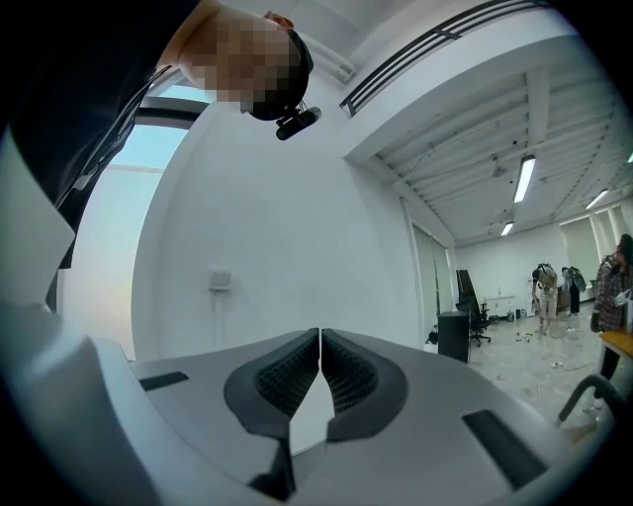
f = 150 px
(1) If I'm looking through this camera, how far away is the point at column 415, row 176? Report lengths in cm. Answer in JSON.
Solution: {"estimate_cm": 162.1}
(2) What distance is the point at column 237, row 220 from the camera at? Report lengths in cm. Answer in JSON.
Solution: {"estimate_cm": 63.3}
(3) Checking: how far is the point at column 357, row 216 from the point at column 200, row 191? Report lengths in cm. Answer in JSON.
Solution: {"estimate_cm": 102.8}
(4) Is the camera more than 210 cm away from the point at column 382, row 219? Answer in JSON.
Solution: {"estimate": false}
